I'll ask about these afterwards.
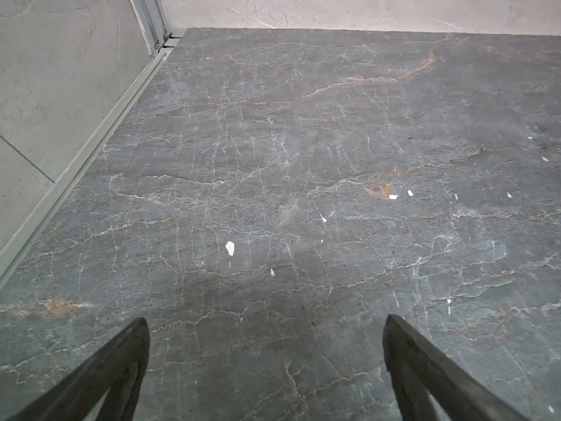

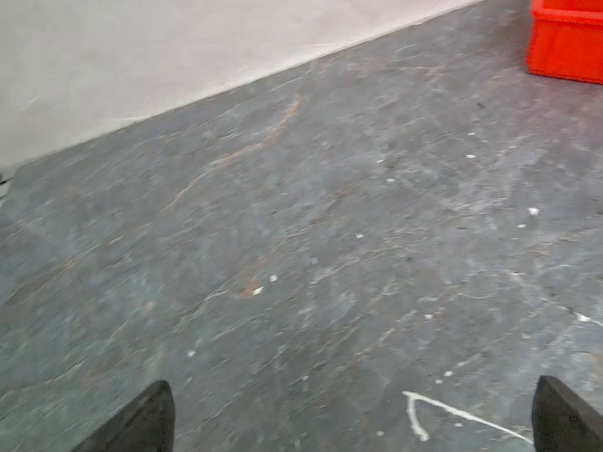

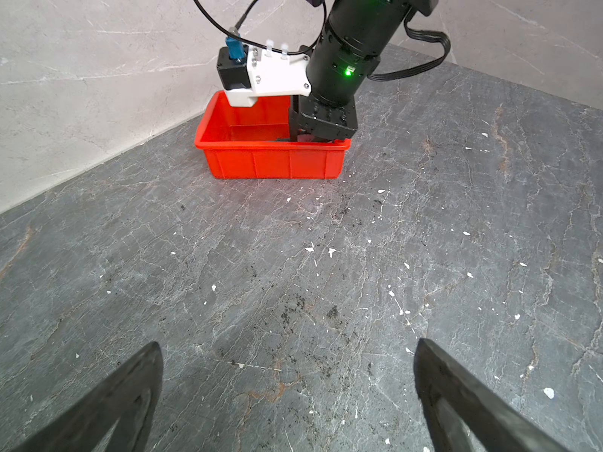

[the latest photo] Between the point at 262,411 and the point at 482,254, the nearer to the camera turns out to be the point at 262,411.
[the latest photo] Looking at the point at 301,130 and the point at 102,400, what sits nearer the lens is the point at 102,400.
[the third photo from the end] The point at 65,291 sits 6 inches from the camera.
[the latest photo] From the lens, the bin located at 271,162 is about 13 inches away.
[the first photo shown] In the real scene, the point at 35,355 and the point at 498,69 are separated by 20 inches, point to point.
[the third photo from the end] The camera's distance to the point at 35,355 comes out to 5 inches.
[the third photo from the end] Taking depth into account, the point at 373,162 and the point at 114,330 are 9 inches apart.
